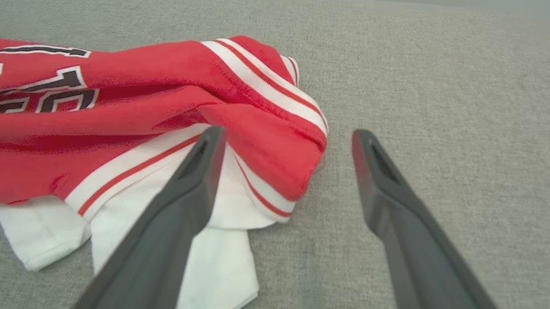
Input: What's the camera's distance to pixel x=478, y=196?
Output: Approximately 192 millimeters
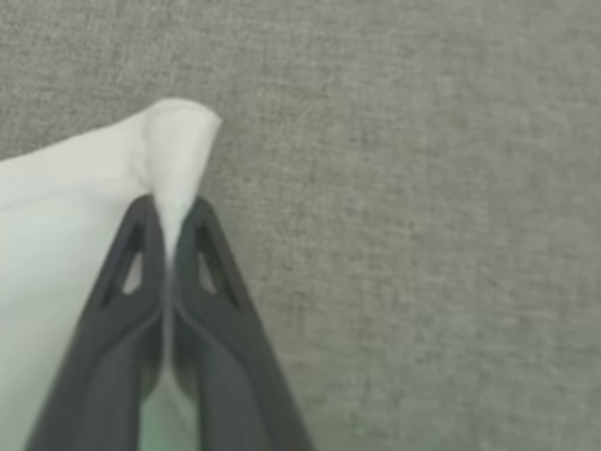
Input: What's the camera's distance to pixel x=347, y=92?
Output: Approximately 116 millimeters
